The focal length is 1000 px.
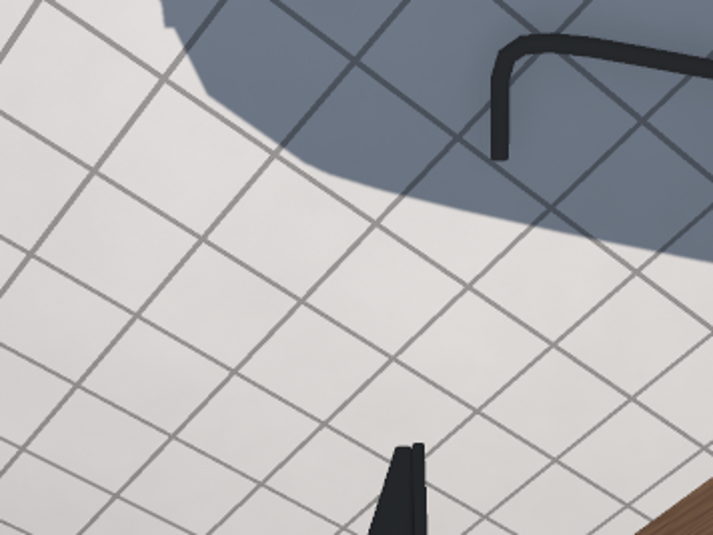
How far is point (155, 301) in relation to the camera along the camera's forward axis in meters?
0.37

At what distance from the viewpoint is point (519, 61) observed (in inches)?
12.18

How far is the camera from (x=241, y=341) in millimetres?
376

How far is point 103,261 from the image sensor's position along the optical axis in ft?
1.17

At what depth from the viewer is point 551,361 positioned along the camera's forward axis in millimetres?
379

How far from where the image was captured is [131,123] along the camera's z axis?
325 mm

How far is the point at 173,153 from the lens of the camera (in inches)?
13.03
